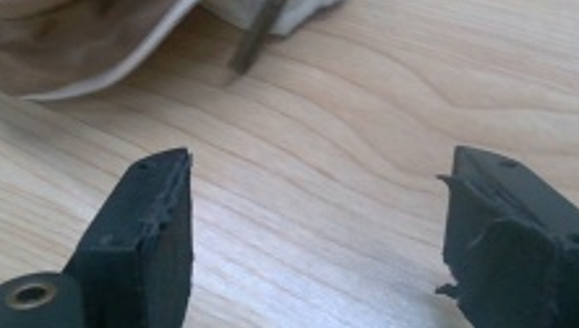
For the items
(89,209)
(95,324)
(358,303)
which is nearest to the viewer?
(95,324)

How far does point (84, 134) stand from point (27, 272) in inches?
1.74

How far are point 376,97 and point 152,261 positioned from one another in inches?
3.91

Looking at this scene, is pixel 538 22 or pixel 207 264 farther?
pixel 538 22

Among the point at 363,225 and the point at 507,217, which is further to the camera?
the point at 363,225

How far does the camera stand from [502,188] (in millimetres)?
86

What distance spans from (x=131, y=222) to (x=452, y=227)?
0.054 meters

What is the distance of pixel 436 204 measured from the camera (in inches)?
5.34

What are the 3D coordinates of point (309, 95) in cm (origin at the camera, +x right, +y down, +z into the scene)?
(0.5, -2.0, 16.1)

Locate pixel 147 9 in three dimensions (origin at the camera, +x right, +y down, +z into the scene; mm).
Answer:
(-36, -39, 141)

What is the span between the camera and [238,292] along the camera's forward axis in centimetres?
13.0

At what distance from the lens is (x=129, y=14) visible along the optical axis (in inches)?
5.59

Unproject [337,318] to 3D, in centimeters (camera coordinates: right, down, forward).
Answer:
(1.0, 3.3, 12.3)

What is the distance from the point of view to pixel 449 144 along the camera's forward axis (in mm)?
145

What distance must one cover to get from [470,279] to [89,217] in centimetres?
10.0

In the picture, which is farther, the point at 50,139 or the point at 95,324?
the point at 50,139

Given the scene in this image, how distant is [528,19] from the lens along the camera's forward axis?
165mm

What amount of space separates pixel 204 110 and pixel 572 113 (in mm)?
98

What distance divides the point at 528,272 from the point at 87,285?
0.187ft

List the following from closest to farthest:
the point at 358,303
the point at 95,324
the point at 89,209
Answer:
1. the point at 95,324
2. the point at 358,303
3. the point at 89,209

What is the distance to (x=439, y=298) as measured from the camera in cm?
12.3

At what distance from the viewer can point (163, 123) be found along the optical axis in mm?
164

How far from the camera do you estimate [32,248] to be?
146 millimetres
